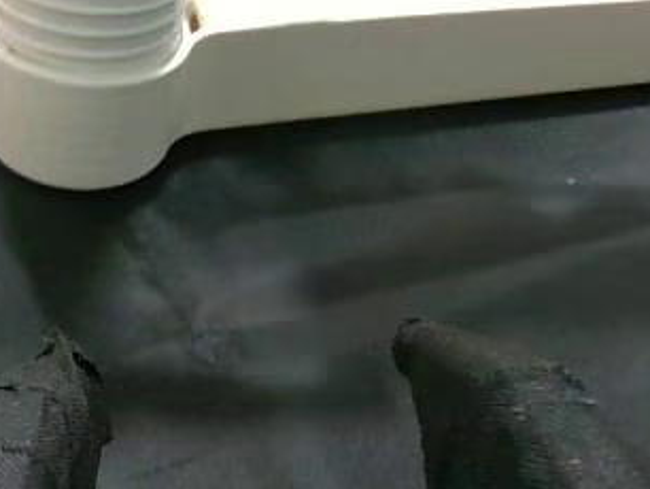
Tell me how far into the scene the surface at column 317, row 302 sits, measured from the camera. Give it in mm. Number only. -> 193
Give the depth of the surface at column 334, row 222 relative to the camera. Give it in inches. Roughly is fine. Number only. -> 8
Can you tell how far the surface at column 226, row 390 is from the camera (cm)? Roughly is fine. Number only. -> 17
